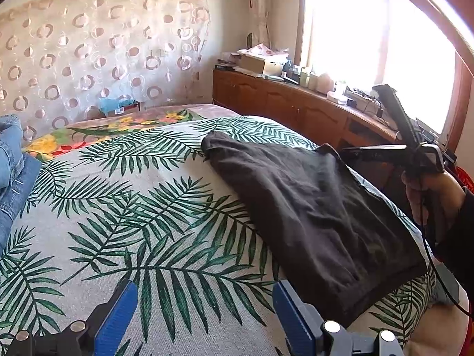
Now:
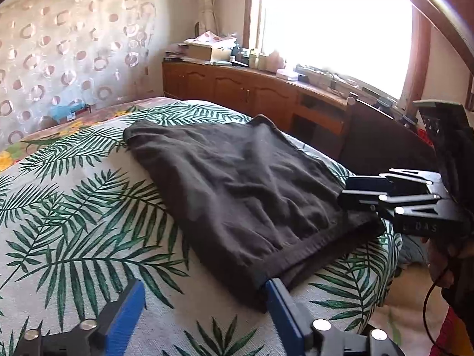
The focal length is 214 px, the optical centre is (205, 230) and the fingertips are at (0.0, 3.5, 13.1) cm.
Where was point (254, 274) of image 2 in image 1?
[343, 302]
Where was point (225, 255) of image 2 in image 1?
[320, 283]
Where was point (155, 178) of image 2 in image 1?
[241, 195]
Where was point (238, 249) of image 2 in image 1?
[330, 278]
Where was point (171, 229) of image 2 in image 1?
[261, 250]
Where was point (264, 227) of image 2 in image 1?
[345, 260]
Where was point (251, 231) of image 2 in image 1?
[337, 262]
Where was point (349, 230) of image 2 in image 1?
[402, 269]
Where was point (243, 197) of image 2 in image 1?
[324, 228]
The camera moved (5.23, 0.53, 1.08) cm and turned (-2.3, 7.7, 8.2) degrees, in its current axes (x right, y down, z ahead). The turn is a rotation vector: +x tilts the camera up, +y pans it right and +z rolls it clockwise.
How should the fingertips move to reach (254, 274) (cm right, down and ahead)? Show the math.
In image 1: (343, 302)
Lens distortion: too large to triangulate
Depth by eye: about 12.6 cm
Right of the camera = (x - centre x) * depth / focal length = (254 - 205) * 12.6 / 214 = 2.9 cm
Down from the camera = (y - centre y) * depth / focal length = (274 - 230) * 12.6 / 214 = 2.6 cm
From the fingertips = (right, down, depth) - fingertips = (2.9, 2.6, 12.6) - (0.0, 3.5, 13.1) = (2.9, -0.9, -0.5) cm
Is that point where the fingertips would close? maybe
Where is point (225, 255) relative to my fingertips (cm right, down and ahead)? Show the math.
In image 1: (320, 283)
Lens distortion: too large to triangulate
Depth by eye: about 13.7 cm
Right of the camera = (x - centre x) * depth / focal length = (225 - 205) * 13.7 / 214 = 1.3 cm
Down from the camera = (y - centre y) * depth / focal length = (255 - 230) * 13.7 / 214 = 1.6 cm
From the fingertips = (right, down, depth) - fingertips = (1.3, 1.6, 13.7) - (0.0, 3.5, 13.1) = (1.3, -1.9, 0.6) cm
Is that point where the fingertips would close? maybe
